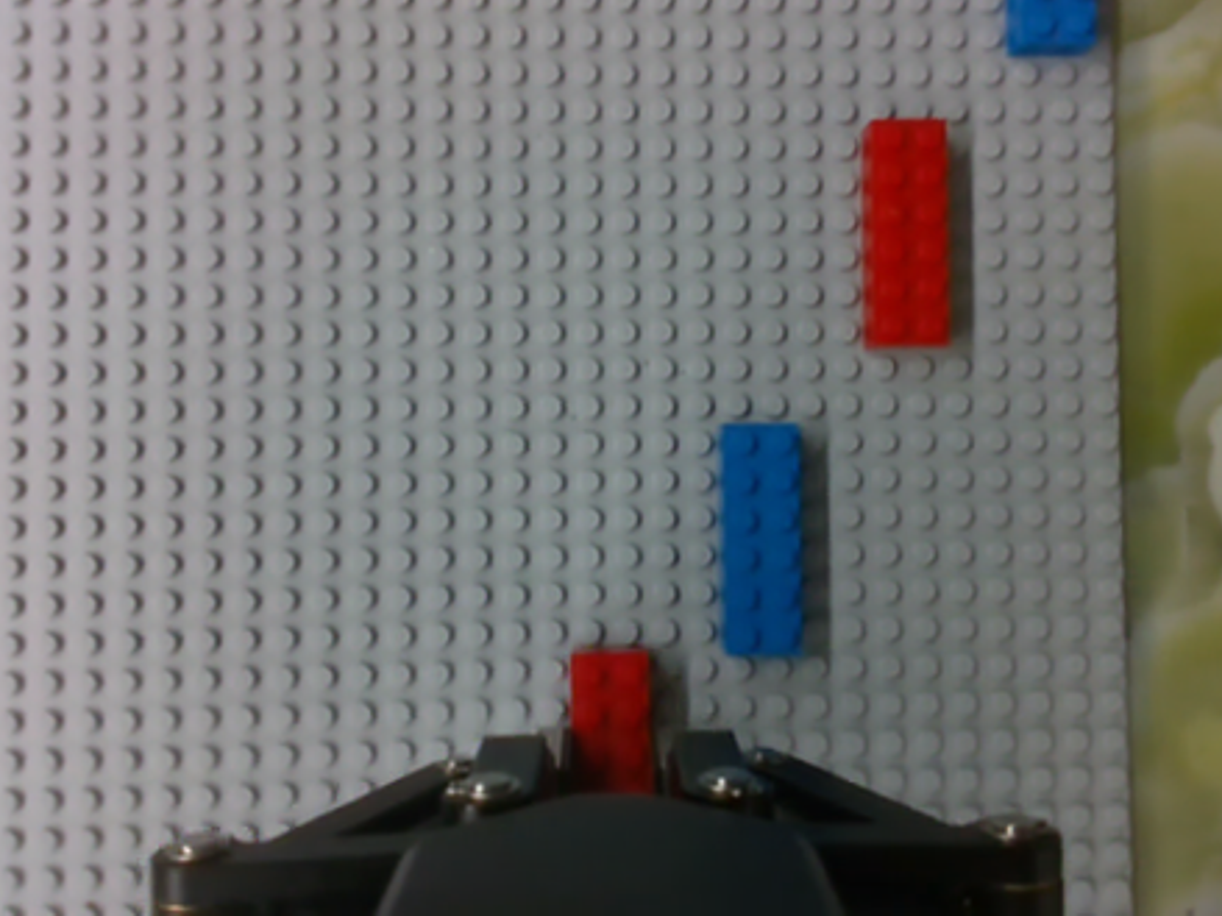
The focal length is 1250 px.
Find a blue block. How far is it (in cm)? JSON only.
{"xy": [758, 446], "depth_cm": 25.8}
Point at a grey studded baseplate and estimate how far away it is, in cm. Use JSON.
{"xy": [296, 232], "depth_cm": 26.4}
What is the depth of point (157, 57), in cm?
26.4
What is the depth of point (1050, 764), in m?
0.266
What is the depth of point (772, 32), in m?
0.269
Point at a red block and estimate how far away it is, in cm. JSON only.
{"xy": [900, 140], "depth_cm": 26.1}
